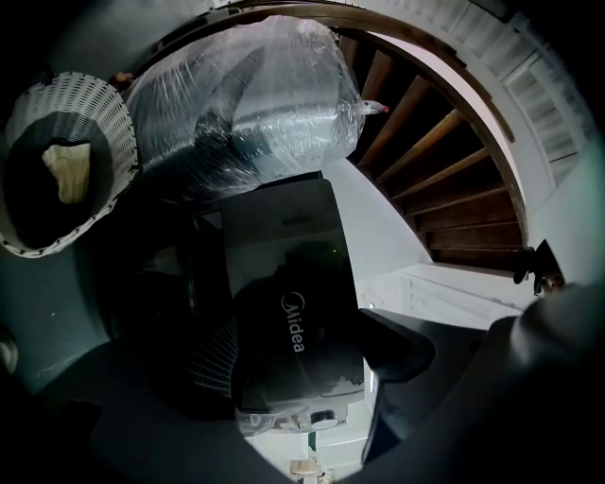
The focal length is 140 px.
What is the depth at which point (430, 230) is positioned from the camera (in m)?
1.261

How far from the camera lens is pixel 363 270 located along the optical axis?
5.309 feet

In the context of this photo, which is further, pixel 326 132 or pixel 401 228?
pixel 401 228

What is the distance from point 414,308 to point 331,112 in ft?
9.948

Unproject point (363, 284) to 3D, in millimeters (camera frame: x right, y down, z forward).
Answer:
(1886, 1331, 4007)

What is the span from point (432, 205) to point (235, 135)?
1.578 meters

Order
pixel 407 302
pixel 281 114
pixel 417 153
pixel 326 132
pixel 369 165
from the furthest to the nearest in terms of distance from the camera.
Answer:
pixel 407 302, pixel 369 165, pixel 417 153, pixel 326 132, pixel 281 114

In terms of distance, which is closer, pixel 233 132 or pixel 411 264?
pixel 233 132

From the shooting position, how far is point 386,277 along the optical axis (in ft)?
9.037

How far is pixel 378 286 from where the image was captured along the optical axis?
3141mm

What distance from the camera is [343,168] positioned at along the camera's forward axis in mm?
1570

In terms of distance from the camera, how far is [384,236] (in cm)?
156.6

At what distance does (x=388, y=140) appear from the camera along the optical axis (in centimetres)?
102.2

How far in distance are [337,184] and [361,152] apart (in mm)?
446

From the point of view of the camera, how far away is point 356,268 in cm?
162.2

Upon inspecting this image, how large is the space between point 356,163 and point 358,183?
24.6 centimetres

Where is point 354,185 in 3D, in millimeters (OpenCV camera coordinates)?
(636, -642, 1563)

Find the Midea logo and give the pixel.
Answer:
(296, 321)
